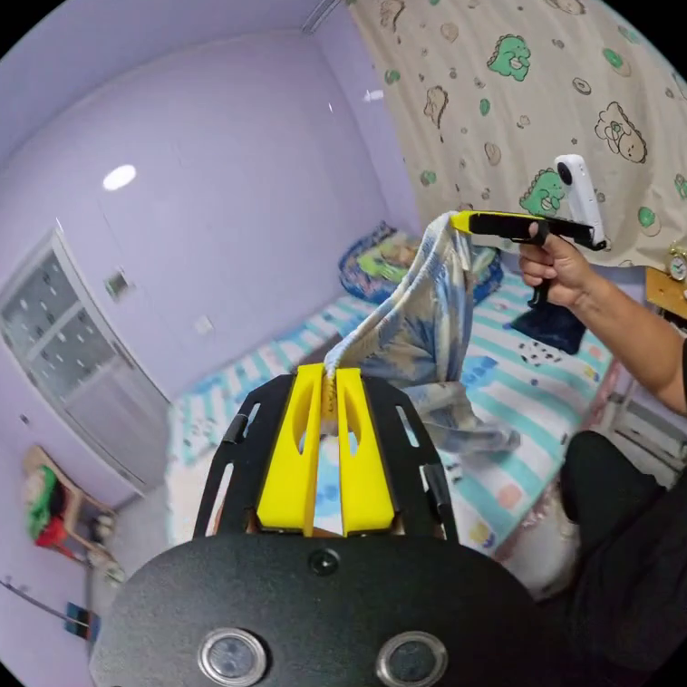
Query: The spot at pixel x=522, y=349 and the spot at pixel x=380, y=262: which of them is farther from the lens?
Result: spot at pixel x=380, y=262
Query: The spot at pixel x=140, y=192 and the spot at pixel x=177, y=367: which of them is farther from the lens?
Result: spot at pixel x=177, y=367
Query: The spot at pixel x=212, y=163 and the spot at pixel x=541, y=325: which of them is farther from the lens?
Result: spot at pixel x=212, y=163
